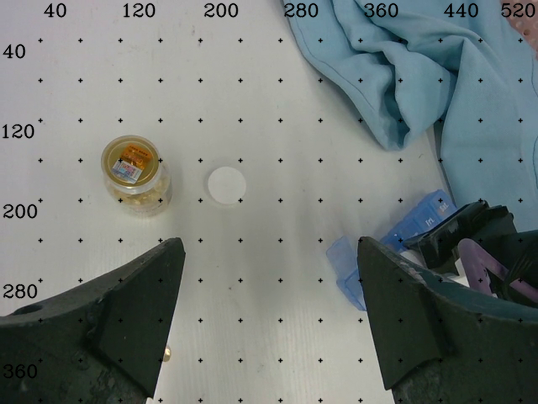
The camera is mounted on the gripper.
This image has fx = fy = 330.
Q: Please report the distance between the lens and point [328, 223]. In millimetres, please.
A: 358 millimetres
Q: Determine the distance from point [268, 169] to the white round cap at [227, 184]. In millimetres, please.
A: 47 millimetres
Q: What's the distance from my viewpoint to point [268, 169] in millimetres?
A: 353 millimetres
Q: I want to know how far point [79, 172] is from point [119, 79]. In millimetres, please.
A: 102 millimetres
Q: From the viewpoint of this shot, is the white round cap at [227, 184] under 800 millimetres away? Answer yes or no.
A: yes
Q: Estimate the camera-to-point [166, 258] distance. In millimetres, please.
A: 123 millimetres
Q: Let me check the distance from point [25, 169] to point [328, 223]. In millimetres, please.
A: 296 millimetres
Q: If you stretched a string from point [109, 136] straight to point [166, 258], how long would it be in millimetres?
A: 243 millimetres
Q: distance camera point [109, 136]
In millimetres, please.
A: 317 millimetres
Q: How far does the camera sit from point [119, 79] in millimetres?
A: 332 millimetres
